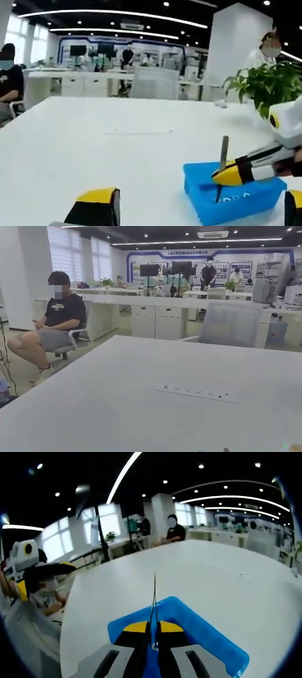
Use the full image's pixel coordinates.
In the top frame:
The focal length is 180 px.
- the point at 115,25 depth from viewpoint: 492.6 centimetres
- the blue container near 240,204 depth from viewpoint: 21.0 centimetres
- the point at 122,191 depth from viewpoint: 30.8 centimetres
